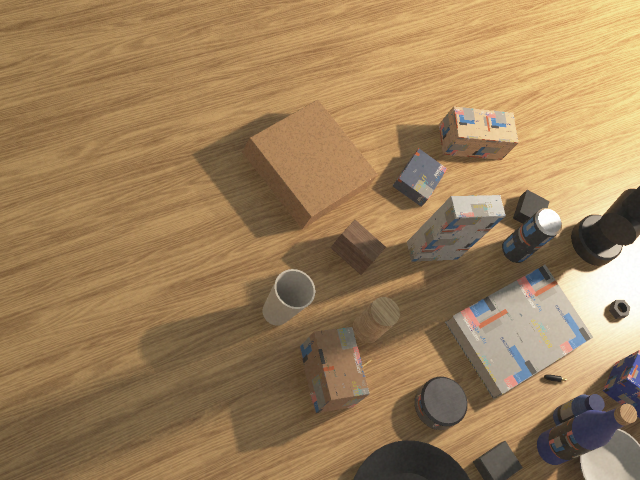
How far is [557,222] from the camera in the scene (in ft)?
5.957

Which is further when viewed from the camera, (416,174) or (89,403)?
(416,174)

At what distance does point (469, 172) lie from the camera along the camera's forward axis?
1969 mm

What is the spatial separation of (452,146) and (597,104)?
404 mm

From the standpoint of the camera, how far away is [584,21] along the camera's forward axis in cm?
223.5

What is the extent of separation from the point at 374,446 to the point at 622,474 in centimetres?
46.1

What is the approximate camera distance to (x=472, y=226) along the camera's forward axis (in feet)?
5.693

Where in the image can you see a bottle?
(577, 407)

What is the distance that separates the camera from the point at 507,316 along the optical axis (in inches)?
71.82

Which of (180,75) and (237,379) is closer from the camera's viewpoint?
(237,379)

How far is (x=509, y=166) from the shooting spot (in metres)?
2.006

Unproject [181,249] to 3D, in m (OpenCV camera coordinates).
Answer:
(-0.230, 0.016, 1.714)

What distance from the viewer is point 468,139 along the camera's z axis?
6.291ft

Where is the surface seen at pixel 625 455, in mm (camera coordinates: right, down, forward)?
(536, 378, 1814)

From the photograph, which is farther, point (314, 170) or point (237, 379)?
point (314, 170)

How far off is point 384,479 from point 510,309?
39.2 cm

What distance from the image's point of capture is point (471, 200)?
5.602 ft

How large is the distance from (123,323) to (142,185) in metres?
0.249

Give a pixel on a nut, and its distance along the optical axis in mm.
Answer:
(623, 307), 1945 mm
